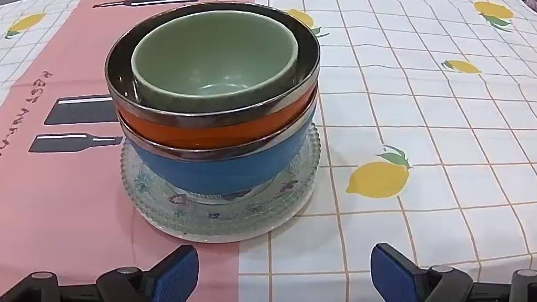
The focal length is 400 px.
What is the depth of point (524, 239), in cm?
26.0
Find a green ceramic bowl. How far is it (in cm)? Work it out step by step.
Position in the image: (213, 59)
Opposite edges: (132, 70), (297, 52)
Size in pixels = sqrt((297 - 132)**2 + (70 - 52)**2) = 166 px
Actual size ~ 9.4 cm
Distance = focal length * actual size / size in pixels = 400 * 9.4 / 166 = 22.7 cm
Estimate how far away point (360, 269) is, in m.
0.247
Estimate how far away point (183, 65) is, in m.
0.232
